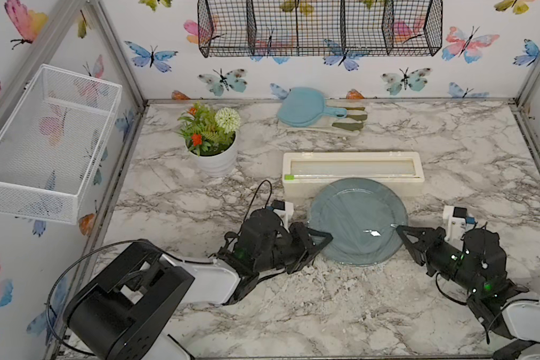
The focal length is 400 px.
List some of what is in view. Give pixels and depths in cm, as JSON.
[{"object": "white pot with plant", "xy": [210, 137], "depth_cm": 94.9}]
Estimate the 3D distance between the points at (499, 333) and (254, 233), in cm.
43.7
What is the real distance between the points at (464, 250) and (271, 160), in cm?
56.3
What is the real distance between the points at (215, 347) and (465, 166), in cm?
75.2
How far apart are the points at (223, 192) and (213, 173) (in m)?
0.06
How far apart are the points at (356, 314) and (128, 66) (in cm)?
90.1
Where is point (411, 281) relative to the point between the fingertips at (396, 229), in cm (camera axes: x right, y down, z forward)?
3.7, 12.2, 2.7
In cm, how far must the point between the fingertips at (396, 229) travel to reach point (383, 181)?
13.7
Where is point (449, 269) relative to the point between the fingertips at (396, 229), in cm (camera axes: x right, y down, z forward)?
7.4, 5.0, -11.3
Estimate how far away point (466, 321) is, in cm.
83.3
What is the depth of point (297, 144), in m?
1.13
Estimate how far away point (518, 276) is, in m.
0.89
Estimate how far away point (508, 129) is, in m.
1.17
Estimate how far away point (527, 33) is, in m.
1.08
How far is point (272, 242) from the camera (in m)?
0.73
